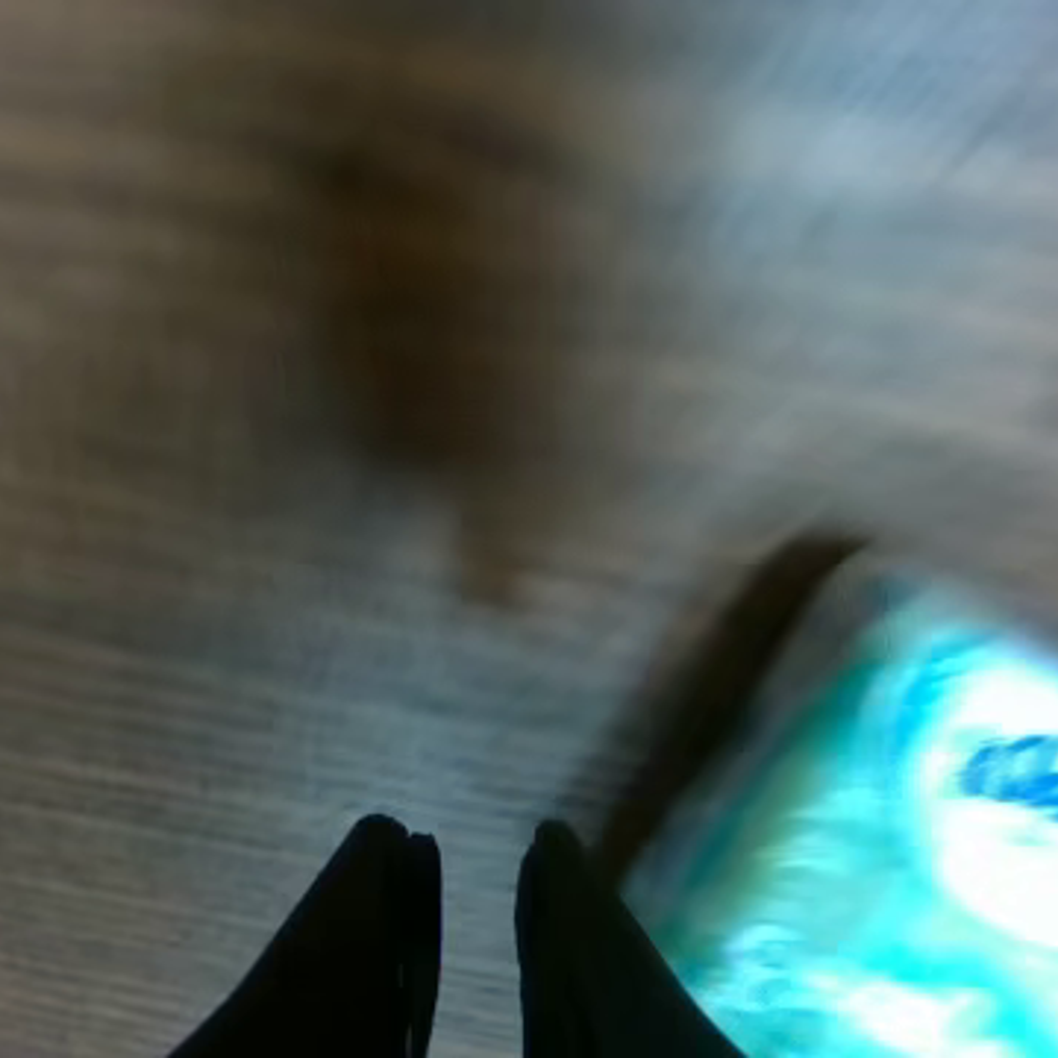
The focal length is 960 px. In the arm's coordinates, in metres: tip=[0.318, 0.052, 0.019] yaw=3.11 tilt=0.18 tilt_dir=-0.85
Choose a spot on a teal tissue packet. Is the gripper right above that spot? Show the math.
Teal tissue packet: pixel (974, 871)
Where the gripper would land: (484, 722)
Error right in the image ~ 0.050 m
Error up in the image ~ 0.002 m
Image right, in the arm's axes = (cos(yaw), sin(yaw)) = (cos(3.11), sin(3.11)) = (-1.000, 0.032)
Image up, in the arm's axes = (-sin(yaw), cos(yaw)) = (-0.032, -1.000)
Move = error right * image right + error up * image up = 0.050 * (-1.000, 0.032) + 0.002 * (-0.032, -1.000) = (-0.050, 0.000) m
New position = tip + move = (0.318, 0.052) + (-0.050, 0.000) = (0.268, 0.052) m
Distance to move = sqrt((-0.050)**2 + 0.000**2) = 0.050 m
Lined up (within 0.02 m)? 0.050 >= 0.02, so no
